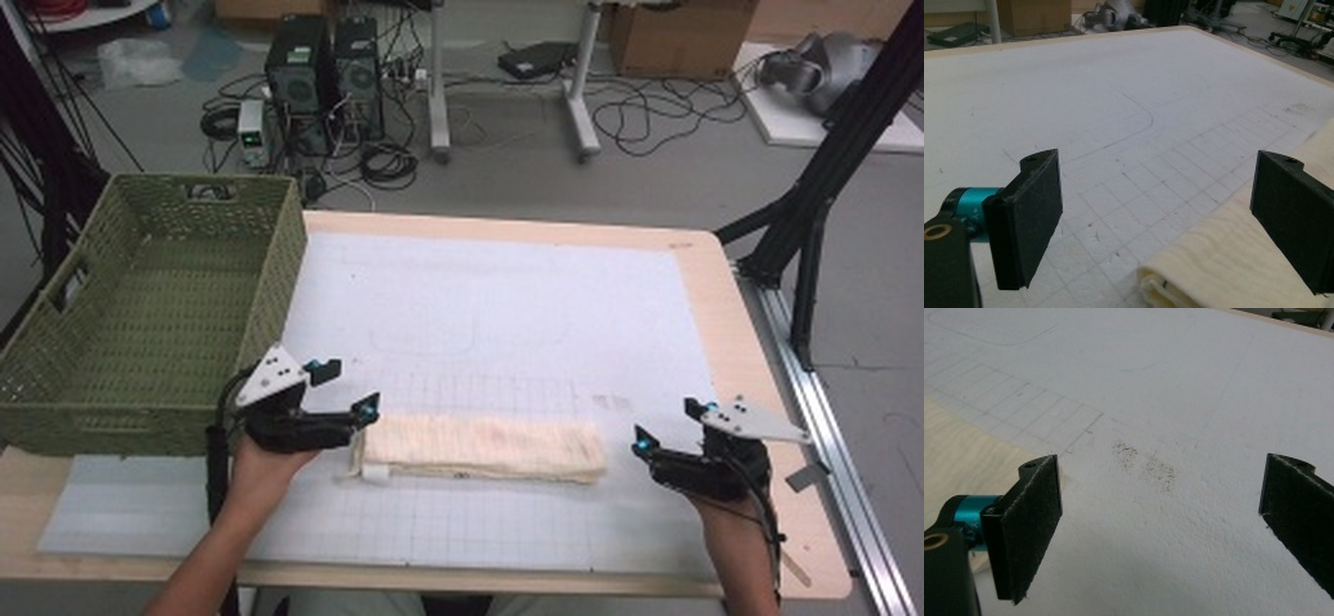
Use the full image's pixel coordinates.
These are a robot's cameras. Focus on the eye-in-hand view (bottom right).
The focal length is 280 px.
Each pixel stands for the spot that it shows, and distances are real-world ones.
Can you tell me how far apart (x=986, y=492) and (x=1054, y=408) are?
9.4 centimetres

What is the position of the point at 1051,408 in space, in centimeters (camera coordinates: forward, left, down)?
(22.5, 6.2, -4.2)

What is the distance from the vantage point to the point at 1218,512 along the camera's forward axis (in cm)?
16.8

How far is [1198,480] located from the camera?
0.18 metres

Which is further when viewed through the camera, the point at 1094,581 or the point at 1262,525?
the point at 1262,525

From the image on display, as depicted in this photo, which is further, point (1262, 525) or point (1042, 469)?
point (1262, 525)

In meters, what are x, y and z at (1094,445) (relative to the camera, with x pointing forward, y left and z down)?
(0.201, 0.024, -0.012)

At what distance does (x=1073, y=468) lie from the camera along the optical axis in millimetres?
186

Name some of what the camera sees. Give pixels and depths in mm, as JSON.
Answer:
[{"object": "towel", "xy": [928, 462], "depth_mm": 165}]

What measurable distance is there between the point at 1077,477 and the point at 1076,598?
0.07m

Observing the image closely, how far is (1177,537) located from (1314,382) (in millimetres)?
219

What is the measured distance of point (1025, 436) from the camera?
0.20 metres

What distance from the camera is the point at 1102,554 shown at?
14.9 cm

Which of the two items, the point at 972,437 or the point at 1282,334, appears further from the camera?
the point at 1282,334

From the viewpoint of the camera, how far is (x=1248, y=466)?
0.19 metres

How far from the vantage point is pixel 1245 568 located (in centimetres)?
14.7

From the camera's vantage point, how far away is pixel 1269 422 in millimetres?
225

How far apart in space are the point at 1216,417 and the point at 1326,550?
0.549 ft
